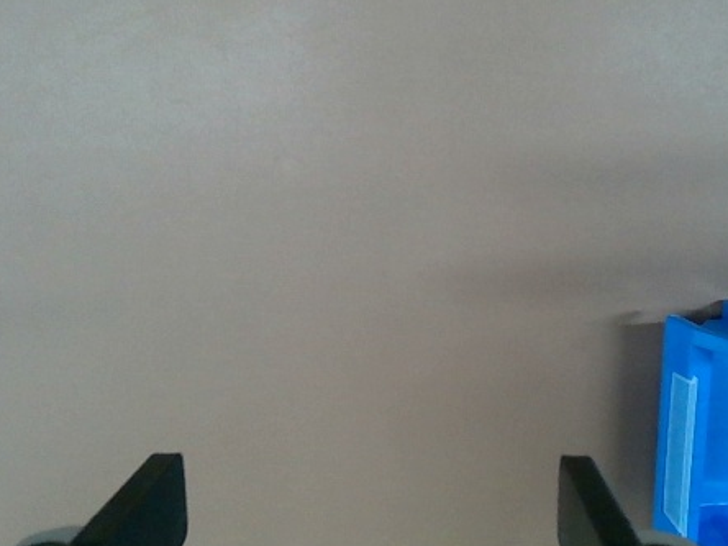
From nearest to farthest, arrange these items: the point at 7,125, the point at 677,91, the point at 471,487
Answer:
the point at 677,91 → the point at 7,125 → the point at 471,487

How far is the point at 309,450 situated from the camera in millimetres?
644

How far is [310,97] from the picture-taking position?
562mm

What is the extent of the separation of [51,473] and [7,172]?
0.991ft

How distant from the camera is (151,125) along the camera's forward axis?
0.58 meters

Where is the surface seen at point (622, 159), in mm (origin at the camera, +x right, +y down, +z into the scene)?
(234, -103, 556)

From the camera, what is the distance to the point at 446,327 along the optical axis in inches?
23.82

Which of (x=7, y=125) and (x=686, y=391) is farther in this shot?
(x=7, y=125)

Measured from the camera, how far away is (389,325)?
0.61m

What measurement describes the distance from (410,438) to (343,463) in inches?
2.86

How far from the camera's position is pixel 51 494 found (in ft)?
2.22

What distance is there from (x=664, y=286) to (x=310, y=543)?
0.44 metres

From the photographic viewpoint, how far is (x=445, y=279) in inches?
23.38

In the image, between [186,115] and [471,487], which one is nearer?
[186,115]

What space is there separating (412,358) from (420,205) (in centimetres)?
14.8

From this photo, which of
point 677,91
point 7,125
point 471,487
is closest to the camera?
point 677,91

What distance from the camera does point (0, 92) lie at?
58.0cm

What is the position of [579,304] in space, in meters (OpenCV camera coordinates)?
(0.205, 0.030, 0.591)

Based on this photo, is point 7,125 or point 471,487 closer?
point 7,125

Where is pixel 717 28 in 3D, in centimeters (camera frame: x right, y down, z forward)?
(30.8, -21.3, 52.3)

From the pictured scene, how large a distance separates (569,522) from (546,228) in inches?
18.25

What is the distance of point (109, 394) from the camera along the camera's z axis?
644mm

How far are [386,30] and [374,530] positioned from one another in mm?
490
